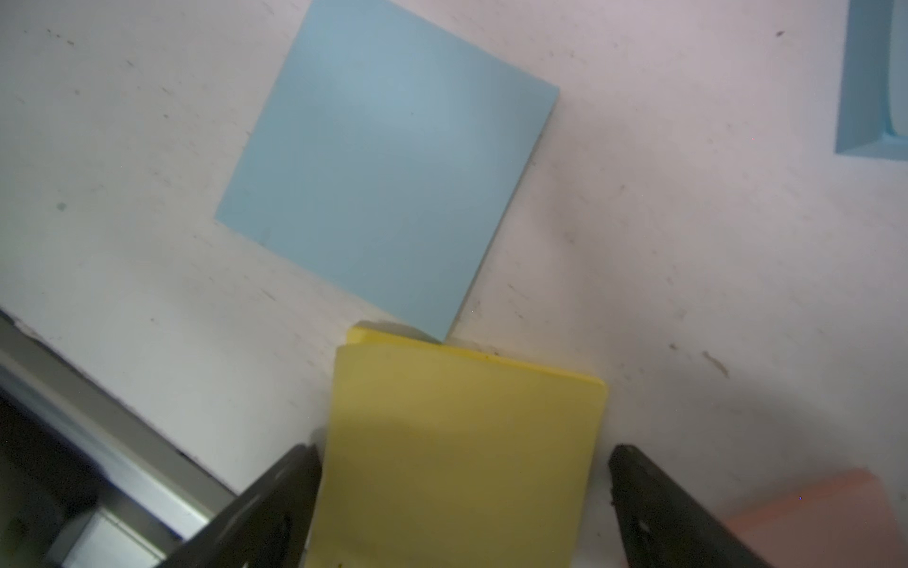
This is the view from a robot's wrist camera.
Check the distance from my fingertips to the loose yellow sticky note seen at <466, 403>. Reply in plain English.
Right now, the loose yellow sticky note seen at <466, 403> is 0.024 m from the gripper tips.
